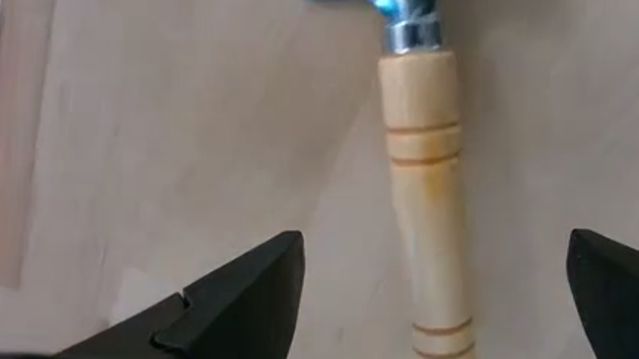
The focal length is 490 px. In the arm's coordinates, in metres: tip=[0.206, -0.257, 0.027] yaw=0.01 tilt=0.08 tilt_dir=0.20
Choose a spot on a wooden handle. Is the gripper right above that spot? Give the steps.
Wooden handle: pixel (421, 196)
Spot straight below the gripper: (429, 240)
Error right in the picture ~ -0.002 m
Error up in the picture ~ 0.010 m
Picture right, in the arm's axes = (cos(yaw), sin(yaw)) = (cos(0.01), sin(0.01)) = (1.000, 0.010)
Picture up, in the arm's axes = (-sin(yaw), cos(yaw)) = (-0.010, 1.000)
Move = error right * picture right + error up * picture up = -0.002 * (1.000, 0.010) + 0.010 * (-0.010, 1.000) = (-0.002, 0.010) m
Goal = tip + move = (0.206, -0.257) + (-0.002, 0.010) = (0.204, -0.247) m
Distance to move = sqrt((-0.002)**2 + 0.010**2) = 0.010 m
Lined up (within 0.02 m)? 0.010 < 0.02, so yes
